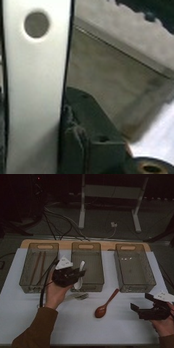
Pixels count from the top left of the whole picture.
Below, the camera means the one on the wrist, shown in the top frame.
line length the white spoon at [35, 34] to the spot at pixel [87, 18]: 39 cm
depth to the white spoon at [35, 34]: 9 cm
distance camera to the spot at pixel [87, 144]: 8 cm
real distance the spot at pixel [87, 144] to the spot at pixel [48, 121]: 2 cm
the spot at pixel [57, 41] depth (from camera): 9 cm
